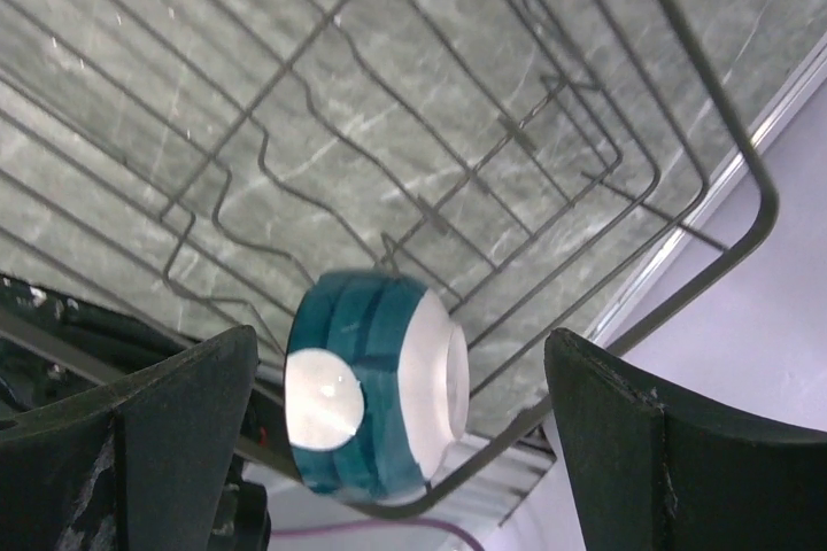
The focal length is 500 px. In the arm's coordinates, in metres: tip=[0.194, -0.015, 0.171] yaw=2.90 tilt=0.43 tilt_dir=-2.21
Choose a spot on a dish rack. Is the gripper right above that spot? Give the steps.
Dish rack: pixel (198, 171)
Going straight down, the gripper lands at: (363, 178)
Gap right in the image ≈ -0.091 m
Gap up in the image ≈ 0.010 m
Image right, in the arm's axes = (cos(yaw), sin(yaw)) = (cos(2.90), sin(2.90)) = (-0.971, 0.239)
Image up, in the arm's axes = (-sin(yaw), cos(yaw)) = (-0.239, -0.971)
Move = gap right × image right + gap up × image up = -0.091 × (-0.971, 0.239) + 0.010 × (-0.239, -0.971) = (0.086, -0.031) m
Goal = tip + move = (0.194, -0.015) + (0.086, -0.031) = (0.280, -0.046) m
Length of the move = √(0.086² + (-0.031)²) = 0.091 m
Lined up (within 0.02 m)? 0.091 ≥ 0.02, so no
